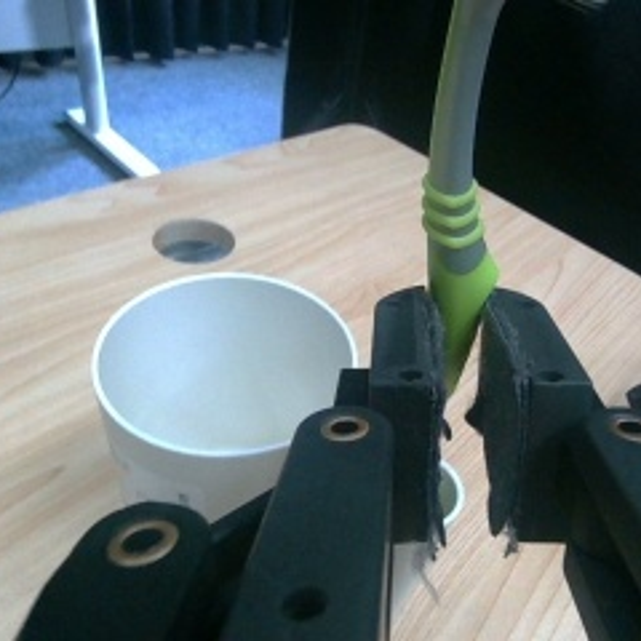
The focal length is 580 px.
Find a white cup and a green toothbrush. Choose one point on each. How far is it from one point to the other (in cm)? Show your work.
White cup: pixel (225, 351), depth ~ 21.0 cm
Green toothbrush: pixel (460, 265), depth ~ 10.0 cm
Offset across the image ~ 7.6 cm
Depth offset = 21.0 - 10.0 = 11.0 cm
Total distance = sqrt(offset across the image**2 + depth offset**2) = sqrt(7.6**2 + 11.0**2) = 13.4 cm
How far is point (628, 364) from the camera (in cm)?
37.1
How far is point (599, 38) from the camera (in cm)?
109.0
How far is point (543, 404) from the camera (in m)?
0.078
